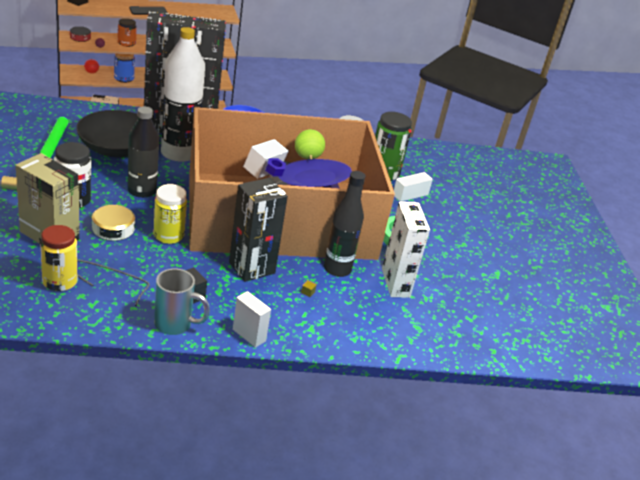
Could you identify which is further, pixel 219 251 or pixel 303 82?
pixel 303 82

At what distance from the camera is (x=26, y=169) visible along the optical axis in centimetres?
158.4

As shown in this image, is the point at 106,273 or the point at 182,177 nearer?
the point at 106,273

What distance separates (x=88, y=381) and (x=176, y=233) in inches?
35.66

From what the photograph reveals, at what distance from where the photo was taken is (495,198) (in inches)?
81.75

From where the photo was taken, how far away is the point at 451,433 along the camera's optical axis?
2.479 meters

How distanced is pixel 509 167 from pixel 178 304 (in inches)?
43.06

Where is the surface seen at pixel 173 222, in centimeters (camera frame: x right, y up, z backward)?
(-29.5, 3.5, -169.2)

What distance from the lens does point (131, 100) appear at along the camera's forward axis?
147.99 inches

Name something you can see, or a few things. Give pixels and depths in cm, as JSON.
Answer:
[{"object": "can", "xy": [113, 222], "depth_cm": 170.0}]

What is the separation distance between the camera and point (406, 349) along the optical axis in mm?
1586

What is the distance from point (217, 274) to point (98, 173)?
42.8 cm

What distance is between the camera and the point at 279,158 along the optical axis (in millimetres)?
1852

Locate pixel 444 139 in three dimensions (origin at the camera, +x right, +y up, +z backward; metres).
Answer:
(0.585, 0.473, -3.946)

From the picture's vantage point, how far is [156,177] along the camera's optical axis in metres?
1.843

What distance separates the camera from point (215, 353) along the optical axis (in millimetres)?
1499

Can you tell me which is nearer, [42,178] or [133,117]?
[42,178]

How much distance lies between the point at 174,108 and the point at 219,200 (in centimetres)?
36.0
